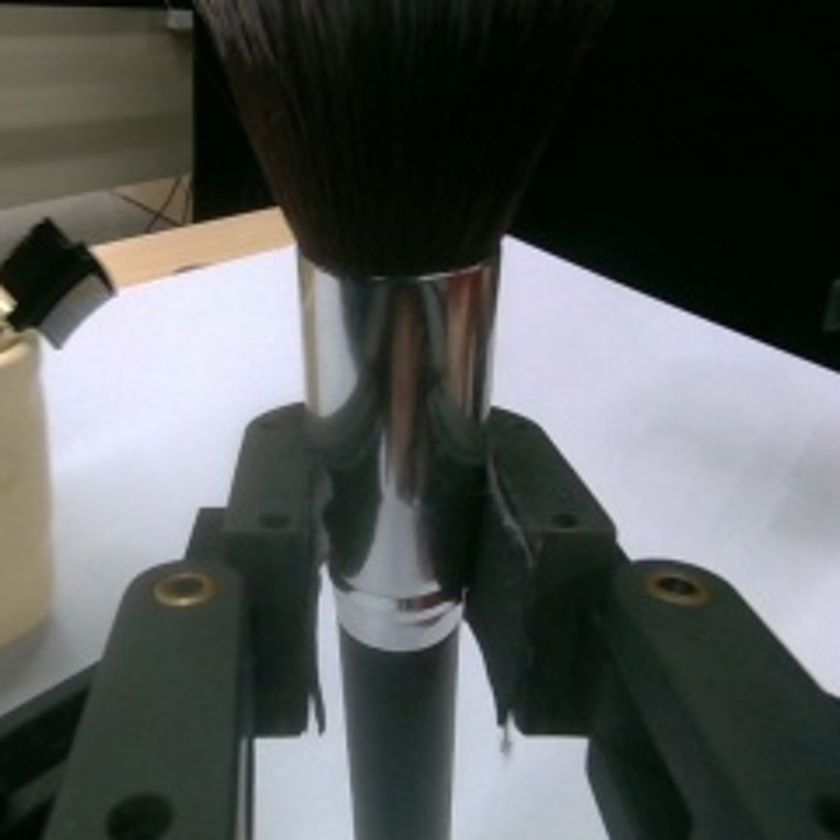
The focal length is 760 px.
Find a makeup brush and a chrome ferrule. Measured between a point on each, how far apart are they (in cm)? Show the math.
Makeup brush: at (400, 96), depth ≈ 5.7 cm
Chrome ferrule: at (400, 330), depth ≈ 7.3 cm
Difference in the image plane ≈ 1.6 cm
Depth difference = 7.3 - 5.7 = 1.6 cm
Distance = sqrt(difference in the image plane^2 + depth difference^2) = sqrt(1.6^2 + 1.6^2) = 2.3 cm
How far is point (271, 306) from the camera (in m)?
0.470
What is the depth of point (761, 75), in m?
0.802
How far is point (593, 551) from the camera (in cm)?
7.2
